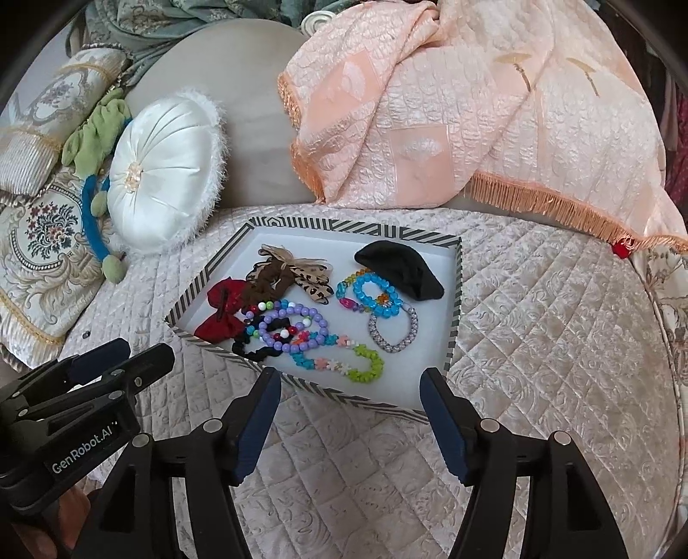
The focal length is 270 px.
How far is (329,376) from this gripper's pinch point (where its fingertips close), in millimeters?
125

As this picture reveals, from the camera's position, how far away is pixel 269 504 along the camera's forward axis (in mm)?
171

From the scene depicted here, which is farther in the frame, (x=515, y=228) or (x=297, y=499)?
(x=515, y=228)

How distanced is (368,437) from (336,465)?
3.7 centimetres

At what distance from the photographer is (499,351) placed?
241mm

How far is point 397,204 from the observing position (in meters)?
0.425

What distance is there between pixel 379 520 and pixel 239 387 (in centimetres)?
18.8

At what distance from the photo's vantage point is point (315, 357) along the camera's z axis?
0.863ft

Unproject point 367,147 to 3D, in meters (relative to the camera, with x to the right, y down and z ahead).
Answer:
(0.035, -0.268, 0.393)

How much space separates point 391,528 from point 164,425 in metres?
0.256

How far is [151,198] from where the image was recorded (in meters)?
0.392

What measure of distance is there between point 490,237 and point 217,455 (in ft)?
1.385

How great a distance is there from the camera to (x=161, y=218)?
407 mm

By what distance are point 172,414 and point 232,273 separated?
22.3 centimetres

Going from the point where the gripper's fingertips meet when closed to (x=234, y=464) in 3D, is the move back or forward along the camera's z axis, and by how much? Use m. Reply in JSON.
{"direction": "back", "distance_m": 0.066}

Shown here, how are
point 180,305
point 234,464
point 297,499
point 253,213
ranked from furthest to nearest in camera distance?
point 253,213 > point 180,305 > point 297,499 > point 234,464

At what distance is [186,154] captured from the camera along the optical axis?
370 millimetres

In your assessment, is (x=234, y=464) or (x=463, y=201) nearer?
(x=234, y=464)

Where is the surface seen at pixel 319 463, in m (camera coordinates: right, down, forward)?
(-0.023, 0.134, 0.196)

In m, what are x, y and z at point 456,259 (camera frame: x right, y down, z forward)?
(0.135, -0.056, 0.302)

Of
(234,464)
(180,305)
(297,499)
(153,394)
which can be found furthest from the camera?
(180,305)

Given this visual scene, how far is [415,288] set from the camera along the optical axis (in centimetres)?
26.9

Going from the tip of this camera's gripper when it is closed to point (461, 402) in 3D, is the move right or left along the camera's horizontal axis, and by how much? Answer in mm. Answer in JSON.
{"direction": "right", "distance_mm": 41}

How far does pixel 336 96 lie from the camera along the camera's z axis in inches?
12.94

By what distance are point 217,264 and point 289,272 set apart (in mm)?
129

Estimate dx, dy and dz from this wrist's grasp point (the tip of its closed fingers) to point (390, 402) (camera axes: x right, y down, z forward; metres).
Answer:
(0.039, 0.050, 0.096)
